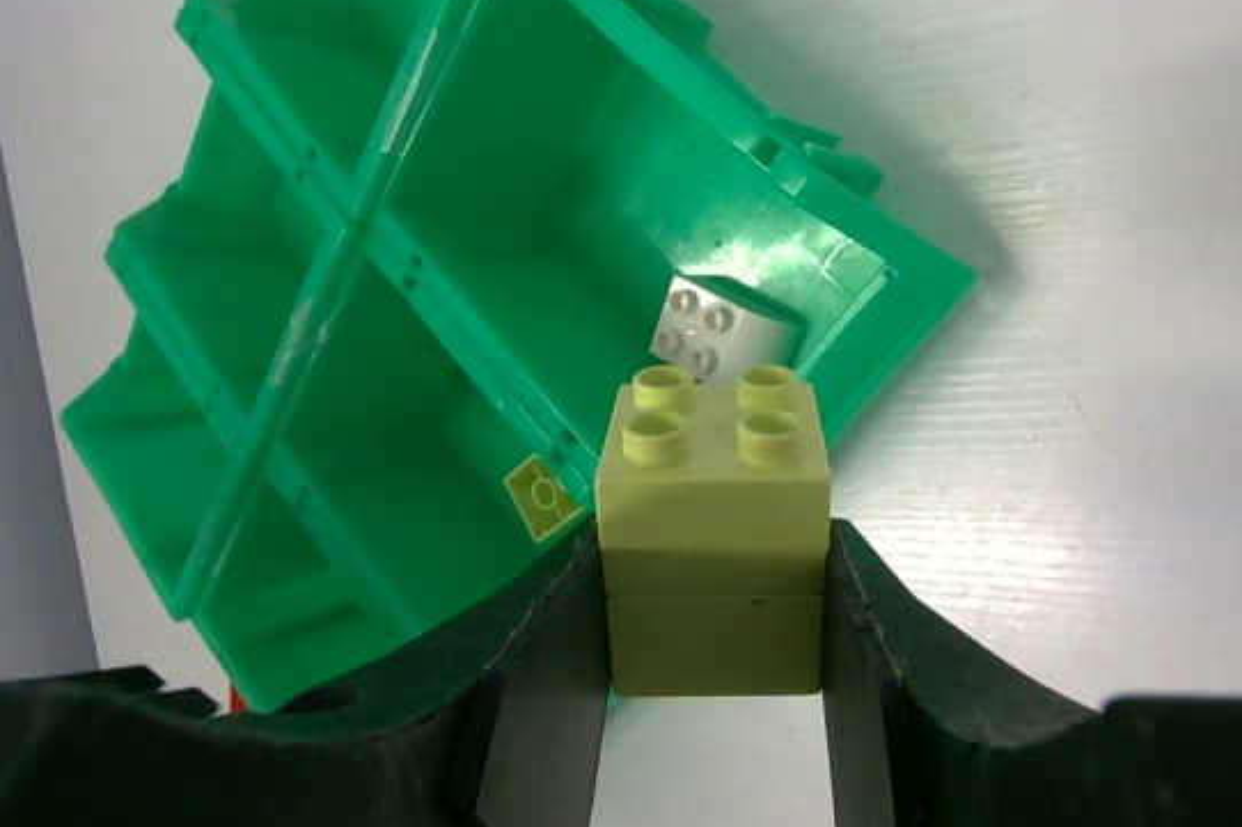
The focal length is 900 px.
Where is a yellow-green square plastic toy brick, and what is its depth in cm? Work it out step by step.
Position in the image: (716, 466)
Opposite edges: (596, 482), (828, 482)
Size in pixels = 828 - 596 = 232 px
Physical size: about 3.1 cm
Distance = focal length * physical size / size in pixels = 900 * 3.1 / 232 = 12.0 cm
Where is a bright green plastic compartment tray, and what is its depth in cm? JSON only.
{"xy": [470, 143], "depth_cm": 32.7}
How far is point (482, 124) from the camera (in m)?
0.324
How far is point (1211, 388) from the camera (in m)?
0.268
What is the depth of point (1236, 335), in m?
0.262
